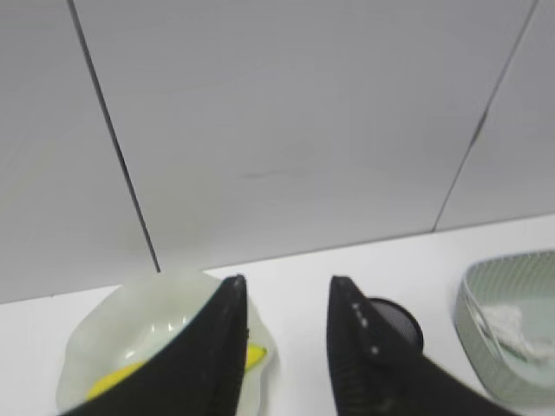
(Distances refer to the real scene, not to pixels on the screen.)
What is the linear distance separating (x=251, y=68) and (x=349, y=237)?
300mm

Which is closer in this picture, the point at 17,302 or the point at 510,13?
the point at 510,13

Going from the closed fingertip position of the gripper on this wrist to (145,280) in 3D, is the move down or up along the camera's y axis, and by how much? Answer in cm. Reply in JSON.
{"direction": "down", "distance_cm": 7.4}

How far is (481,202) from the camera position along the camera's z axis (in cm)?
60.0

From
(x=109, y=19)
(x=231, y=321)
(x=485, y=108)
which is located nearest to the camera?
(x=231, y=321)

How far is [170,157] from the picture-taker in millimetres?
436

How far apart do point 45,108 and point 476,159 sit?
0.476 meters

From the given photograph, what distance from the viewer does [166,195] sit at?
1.550 ft

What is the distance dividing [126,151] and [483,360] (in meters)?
0.416

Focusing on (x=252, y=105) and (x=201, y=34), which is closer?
(x=201, y=34)

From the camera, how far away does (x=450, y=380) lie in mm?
71

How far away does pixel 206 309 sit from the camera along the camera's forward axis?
97 mm

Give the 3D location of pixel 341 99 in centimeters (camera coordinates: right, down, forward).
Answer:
(6.3, -9.2, 42.5)

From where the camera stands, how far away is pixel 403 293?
0.567 metres

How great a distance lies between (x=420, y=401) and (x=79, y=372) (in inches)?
19.08

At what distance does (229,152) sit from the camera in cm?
44.6

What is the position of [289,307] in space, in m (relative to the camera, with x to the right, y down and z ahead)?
(0.015, 0.149, 0.550)

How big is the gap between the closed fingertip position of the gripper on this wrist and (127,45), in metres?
0.299

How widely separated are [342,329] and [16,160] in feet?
1.330

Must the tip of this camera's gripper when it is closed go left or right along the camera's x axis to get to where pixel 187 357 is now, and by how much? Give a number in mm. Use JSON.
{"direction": "left", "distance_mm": 19}

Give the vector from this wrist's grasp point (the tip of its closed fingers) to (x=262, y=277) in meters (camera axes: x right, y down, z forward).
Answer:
(-0.023, 0.086, 0.461)

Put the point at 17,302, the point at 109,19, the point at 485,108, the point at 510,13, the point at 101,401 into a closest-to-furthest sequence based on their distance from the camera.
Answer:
the point at 101,401
the point at 109,19
the point at 510,13
the point at 485,108
the point at 17,302

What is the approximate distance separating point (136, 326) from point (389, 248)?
1.172 ft

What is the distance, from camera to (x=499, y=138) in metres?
0.512

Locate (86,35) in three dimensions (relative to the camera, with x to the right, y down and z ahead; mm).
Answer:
(-149, -122, 336)

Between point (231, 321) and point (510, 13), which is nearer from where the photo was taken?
point (231, 321)

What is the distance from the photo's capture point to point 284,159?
467mm
